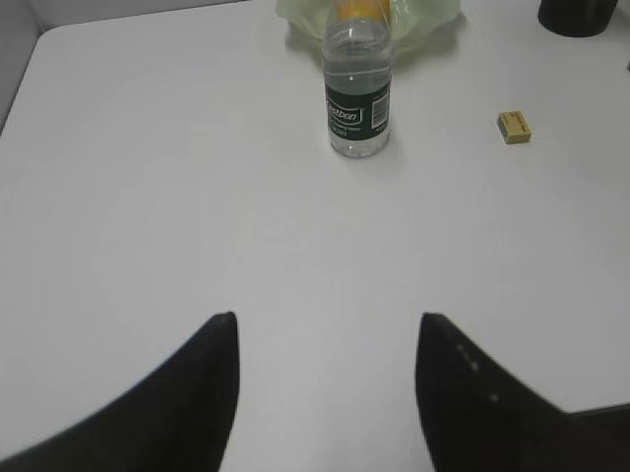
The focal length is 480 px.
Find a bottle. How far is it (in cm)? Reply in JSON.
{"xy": [355, 48], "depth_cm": 37.9}
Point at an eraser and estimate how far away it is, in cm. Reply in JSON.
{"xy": [513, 125], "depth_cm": 46.1}
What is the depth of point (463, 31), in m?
0.577
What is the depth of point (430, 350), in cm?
10.5
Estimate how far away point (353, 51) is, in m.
0.380
